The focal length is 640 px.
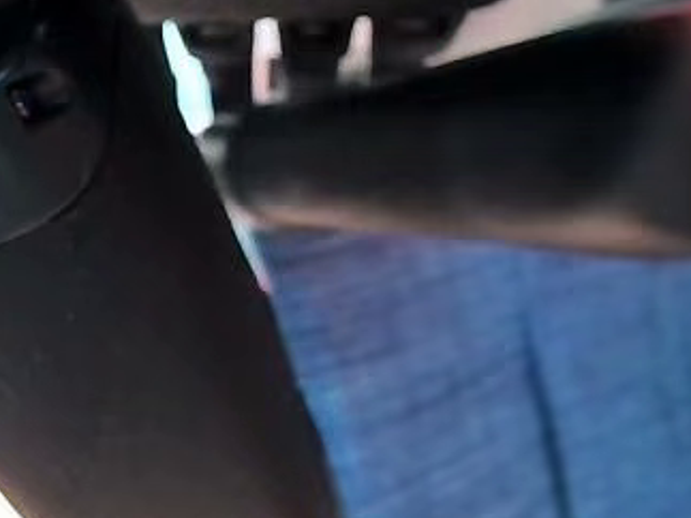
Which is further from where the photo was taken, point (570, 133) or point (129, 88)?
point (570, 133)

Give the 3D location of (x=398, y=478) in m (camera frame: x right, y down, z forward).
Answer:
(0.018, 0.080, 0.249)

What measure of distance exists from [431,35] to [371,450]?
15.9 centimetres

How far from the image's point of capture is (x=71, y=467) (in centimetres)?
5.9

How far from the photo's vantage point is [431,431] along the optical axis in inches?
10.15

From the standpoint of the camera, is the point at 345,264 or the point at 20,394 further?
the point at 345,264

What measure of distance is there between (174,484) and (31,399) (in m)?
0.02

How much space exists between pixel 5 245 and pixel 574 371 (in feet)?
0.93

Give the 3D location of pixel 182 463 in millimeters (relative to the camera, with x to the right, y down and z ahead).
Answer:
(-16, 20, 62)

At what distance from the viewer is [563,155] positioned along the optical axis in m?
0.09

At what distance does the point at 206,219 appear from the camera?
57mm

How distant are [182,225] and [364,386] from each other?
194 mm

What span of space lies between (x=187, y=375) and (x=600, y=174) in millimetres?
61

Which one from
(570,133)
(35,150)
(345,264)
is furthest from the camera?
(345,264)

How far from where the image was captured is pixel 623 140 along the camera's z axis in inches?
3.49

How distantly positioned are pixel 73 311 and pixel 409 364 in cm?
20.8

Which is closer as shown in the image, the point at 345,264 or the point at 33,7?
the point at 33,7

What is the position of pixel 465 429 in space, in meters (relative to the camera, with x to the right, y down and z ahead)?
(0.044, 0.065, 0.267)

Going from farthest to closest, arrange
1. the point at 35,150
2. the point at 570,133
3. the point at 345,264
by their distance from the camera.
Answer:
the point at 345,264 > the point at 570,133 > the point at 35,150

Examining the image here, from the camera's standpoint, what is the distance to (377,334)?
9.62 inches

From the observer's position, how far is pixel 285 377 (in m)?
0.07

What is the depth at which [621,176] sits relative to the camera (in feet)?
0.29

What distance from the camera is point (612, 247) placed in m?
0.10
